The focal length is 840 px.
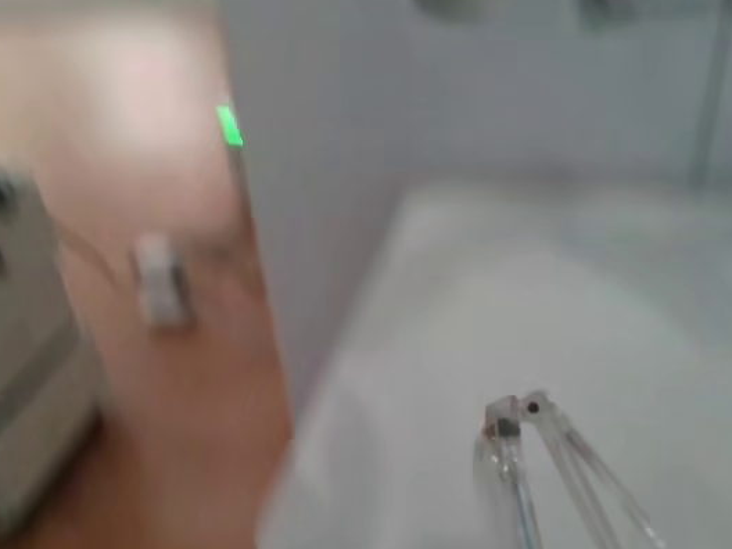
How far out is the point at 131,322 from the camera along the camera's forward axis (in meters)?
1.77

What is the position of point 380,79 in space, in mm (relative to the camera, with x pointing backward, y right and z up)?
(-638, 11, 147)

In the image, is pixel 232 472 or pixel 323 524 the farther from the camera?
pixel 232 472

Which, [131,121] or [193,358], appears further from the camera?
[131,121]

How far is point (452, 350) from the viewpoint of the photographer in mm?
554

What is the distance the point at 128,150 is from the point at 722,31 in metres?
2.25

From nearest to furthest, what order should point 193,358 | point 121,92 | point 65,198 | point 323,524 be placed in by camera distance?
point 323,524 < point 193,358 < point 65,198 < point 121,92

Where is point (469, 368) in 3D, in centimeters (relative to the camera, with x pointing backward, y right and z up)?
(-53.6, 6.6, -6.0)

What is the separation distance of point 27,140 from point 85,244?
81.4 centimetres

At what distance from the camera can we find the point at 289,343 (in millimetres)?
816

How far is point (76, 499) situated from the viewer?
135.6cm

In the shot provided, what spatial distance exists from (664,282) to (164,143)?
2.23m

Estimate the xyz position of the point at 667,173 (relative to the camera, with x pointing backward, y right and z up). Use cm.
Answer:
(-64.5, 22.8, 7.6)

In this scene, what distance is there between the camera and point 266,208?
28.58 inches

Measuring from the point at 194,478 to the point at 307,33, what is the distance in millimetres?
940

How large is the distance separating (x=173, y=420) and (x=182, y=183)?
1.03 m

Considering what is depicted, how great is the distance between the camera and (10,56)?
3.33m

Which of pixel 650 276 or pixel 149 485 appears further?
pixel 149 485

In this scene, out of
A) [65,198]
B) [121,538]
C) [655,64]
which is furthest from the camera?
[65,198]

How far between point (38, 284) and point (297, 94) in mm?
745

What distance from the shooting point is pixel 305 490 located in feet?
1.48

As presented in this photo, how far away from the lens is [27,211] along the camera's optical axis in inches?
47.26

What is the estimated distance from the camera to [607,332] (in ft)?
1.83
